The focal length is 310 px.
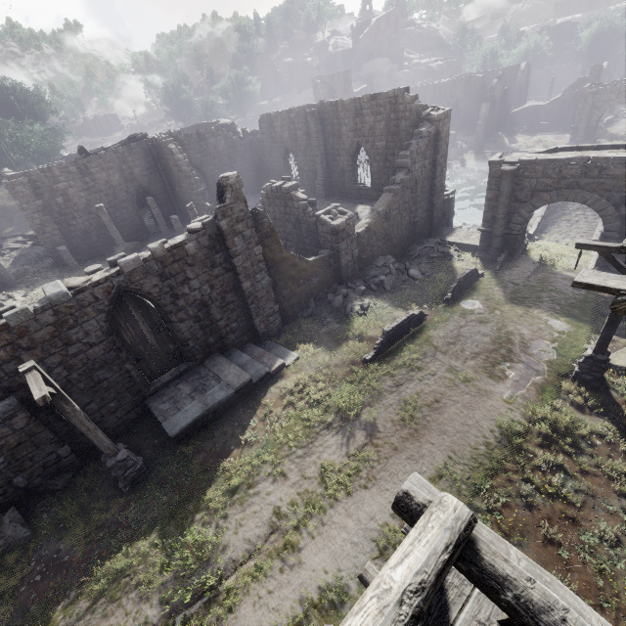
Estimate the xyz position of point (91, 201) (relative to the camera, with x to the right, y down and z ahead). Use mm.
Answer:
(-17153, -8596, 24234)

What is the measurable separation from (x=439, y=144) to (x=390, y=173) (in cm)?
401

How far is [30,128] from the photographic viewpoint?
31.0 m

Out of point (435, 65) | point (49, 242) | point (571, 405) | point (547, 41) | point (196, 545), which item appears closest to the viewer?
point (196, 545)

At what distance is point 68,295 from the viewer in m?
8.65

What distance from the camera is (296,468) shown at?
8867mm

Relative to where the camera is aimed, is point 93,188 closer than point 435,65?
Yes

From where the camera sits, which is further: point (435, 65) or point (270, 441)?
point (435, 65)

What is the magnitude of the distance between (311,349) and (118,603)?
29.6 feet

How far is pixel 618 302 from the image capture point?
476cm

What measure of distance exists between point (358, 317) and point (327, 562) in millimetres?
8819

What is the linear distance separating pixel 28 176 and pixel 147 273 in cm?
1981

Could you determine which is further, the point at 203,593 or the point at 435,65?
the point at 435,65

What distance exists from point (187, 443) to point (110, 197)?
76.5 ft

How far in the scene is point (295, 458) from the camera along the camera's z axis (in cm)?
910

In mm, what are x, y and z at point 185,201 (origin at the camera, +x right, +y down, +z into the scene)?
(-10877, -9460, 26672)

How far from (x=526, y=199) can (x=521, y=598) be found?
18778 mm

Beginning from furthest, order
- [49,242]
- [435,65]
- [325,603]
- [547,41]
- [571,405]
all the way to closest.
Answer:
[435,65]
[547,41]
[49,242]
[571,405]
[325,603]

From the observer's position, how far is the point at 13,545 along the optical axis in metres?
8.57

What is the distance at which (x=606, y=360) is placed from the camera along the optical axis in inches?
386

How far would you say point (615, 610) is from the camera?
5895 millimetres

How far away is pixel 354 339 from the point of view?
13492 millimetres

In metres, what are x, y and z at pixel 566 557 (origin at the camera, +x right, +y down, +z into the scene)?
(5.35, 5.14, 6.60)
